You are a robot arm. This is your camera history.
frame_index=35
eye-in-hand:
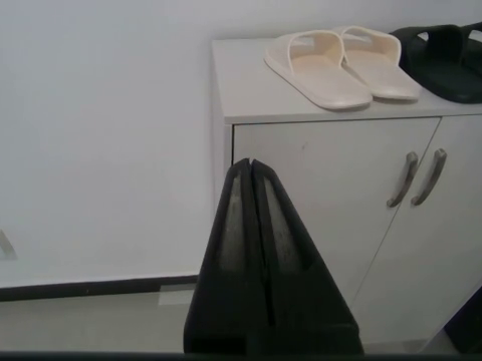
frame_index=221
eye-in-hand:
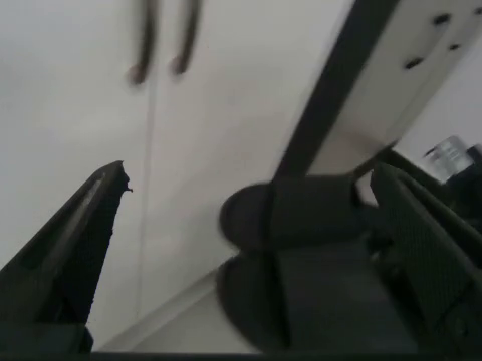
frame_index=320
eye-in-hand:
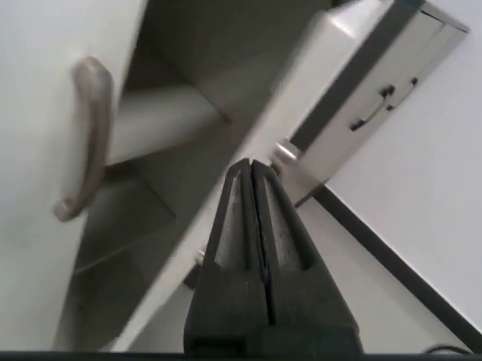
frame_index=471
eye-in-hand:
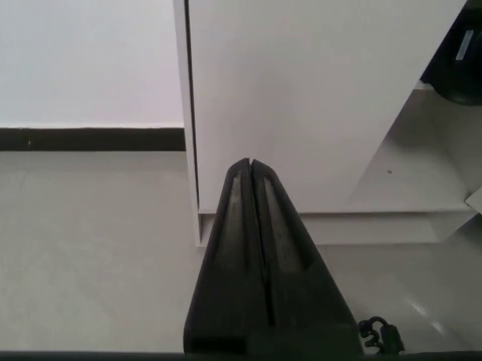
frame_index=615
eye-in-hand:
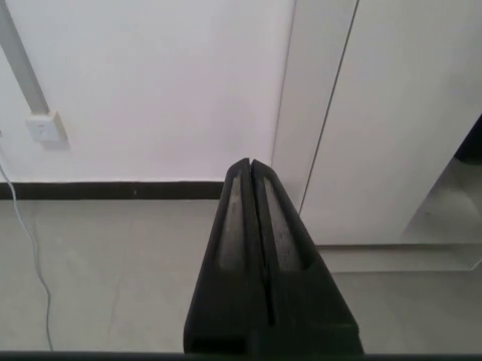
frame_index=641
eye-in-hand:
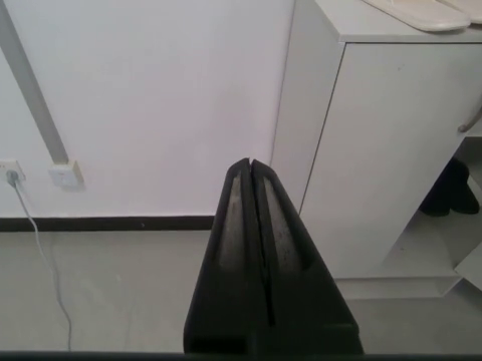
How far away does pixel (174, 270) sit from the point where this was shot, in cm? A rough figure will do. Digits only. 108
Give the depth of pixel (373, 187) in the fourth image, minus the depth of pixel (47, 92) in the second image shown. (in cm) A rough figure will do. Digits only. 43
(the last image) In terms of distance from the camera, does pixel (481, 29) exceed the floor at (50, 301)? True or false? false
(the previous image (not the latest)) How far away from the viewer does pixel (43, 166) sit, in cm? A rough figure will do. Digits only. 92
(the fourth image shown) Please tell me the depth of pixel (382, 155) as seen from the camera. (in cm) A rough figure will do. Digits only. 69
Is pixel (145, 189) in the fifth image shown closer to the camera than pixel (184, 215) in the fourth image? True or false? false
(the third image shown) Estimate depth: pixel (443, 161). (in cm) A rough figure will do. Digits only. 115
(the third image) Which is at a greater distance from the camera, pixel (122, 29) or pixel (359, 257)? pixel (359, 257)
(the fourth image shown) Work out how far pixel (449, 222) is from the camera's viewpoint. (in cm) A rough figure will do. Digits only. 72
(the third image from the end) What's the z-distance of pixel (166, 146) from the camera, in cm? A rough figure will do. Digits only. 82
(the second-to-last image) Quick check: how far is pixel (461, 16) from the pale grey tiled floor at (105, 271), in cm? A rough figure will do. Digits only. 92
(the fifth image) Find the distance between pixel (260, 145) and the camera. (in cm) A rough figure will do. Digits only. 94
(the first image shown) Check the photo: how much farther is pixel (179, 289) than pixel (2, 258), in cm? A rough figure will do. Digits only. 21
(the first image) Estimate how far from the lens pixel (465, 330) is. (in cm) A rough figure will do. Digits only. 99
